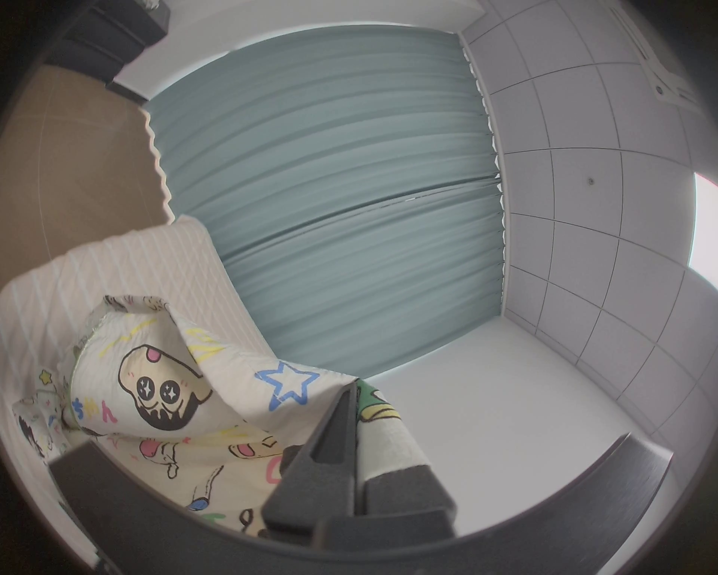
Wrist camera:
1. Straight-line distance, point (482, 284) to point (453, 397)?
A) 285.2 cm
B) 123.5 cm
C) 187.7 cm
B
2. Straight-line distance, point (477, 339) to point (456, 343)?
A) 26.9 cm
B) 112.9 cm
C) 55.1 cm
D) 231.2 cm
A
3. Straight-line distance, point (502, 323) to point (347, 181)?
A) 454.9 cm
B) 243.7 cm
B
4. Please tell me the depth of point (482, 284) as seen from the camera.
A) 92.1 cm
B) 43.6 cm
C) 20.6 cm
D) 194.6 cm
D
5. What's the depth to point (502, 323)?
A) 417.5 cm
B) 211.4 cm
B
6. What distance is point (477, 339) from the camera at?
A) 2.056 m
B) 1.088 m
A
